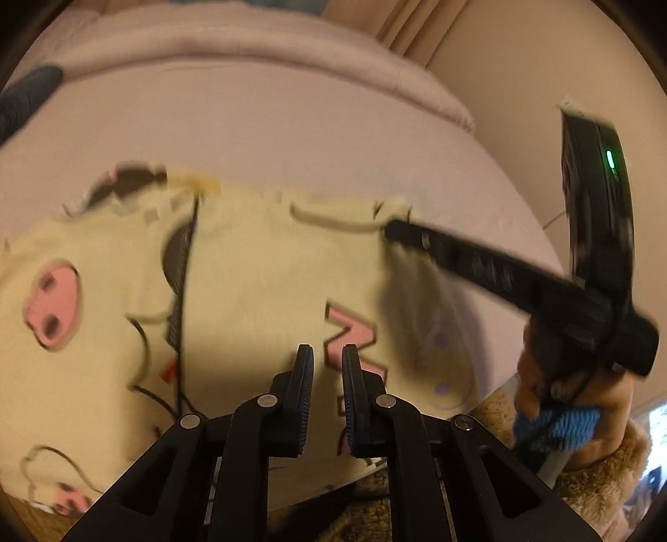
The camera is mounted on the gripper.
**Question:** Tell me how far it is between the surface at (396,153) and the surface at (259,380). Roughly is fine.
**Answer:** approx. 30 centimeters

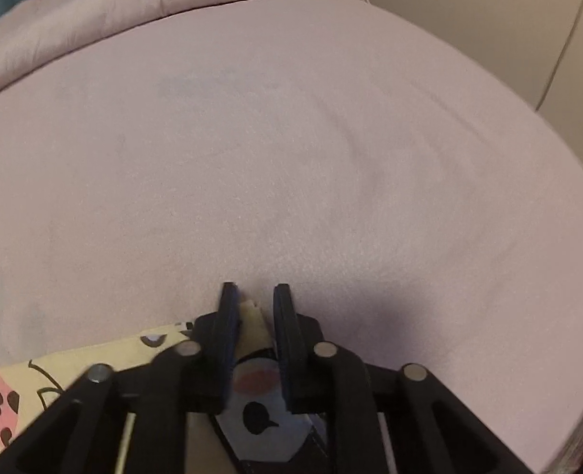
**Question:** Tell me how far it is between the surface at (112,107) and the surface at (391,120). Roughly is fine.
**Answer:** approx. 22 centimeters

